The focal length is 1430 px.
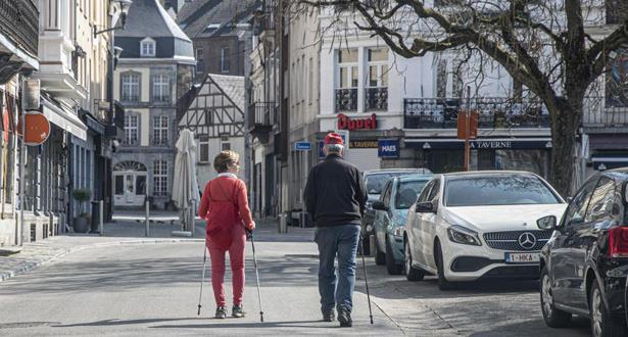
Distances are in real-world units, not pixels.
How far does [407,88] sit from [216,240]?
124 ft

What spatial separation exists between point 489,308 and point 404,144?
3642cm

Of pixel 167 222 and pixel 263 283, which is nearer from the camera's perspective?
pixel 263 283

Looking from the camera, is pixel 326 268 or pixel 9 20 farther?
pixel 9 20

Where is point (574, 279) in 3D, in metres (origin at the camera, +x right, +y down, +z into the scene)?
(2.21, 0.94, 12.13)

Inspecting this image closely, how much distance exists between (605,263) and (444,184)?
8.62 m

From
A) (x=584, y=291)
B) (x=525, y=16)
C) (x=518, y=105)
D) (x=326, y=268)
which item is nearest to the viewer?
(x=584, y=291)

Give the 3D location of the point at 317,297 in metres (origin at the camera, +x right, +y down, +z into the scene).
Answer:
(0.04, 1.56, 17.28)

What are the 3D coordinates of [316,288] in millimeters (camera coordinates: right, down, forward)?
(27, 1598, 19062)

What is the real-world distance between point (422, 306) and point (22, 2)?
1691 cm

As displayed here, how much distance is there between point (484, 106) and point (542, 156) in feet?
9.76

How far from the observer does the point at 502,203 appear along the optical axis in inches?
748

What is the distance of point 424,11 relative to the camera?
2491cm

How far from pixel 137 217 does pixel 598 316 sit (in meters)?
68.1

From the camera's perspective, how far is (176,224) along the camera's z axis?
6097 cm

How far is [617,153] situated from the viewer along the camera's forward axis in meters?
51.0

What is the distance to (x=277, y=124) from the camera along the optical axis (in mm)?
68188

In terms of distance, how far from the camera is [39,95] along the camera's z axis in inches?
1310

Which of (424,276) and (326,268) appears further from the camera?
(424,276)

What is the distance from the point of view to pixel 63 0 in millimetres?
39625

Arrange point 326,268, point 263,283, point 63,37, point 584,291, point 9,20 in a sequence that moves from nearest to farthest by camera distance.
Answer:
point 584,291, point 326,268, point 263,283, point 9,20, point 63,37

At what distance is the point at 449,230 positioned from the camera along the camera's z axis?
18.2 metres

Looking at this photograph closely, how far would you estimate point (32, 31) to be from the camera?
107ft
